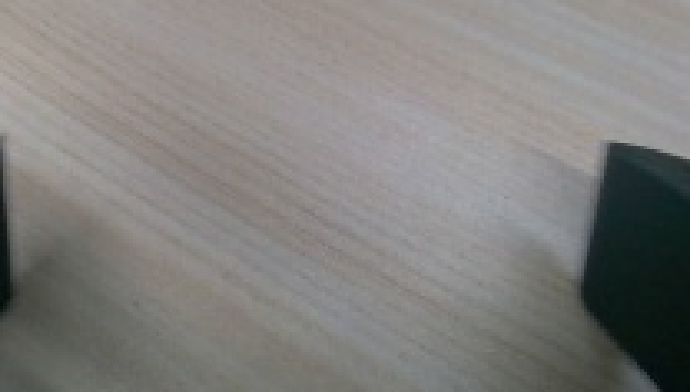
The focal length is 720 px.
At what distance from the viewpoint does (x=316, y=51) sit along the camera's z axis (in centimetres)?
12.0

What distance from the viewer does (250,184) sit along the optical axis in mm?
108

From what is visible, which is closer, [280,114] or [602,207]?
[602,207]

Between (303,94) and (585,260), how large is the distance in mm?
47

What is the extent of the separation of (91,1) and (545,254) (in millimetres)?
83

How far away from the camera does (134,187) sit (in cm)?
10.5

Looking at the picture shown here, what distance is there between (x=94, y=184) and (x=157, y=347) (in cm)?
2.6

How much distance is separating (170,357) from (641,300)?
0.06 meters

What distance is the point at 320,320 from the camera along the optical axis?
102 millimetres

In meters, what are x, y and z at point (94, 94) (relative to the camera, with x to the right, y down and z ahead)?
(-0.040, -0.016, 0.110)

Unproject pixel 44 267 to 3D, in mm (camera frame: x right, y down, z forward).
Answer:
(-43, 10, 98)

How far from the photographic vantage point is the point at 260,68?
117 millimetres

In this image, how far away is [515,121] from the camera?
120mm

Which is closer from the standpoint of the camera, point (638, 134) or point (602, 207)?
point (602, 207)

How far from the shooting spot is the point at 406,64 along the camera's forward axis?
121 millimetres

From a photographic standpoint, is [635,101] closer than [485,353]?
No

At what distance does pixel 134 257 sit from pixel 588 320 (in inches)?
2.51

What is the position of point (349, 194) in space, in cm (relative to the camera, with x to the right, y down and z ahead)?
(0.0, 0.0, 11.0)

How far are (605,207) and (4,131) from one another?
0.09 m

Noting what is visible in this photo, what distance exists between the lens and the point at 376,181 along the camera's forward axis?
0.11 metres

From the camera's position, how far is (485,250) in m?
0.11
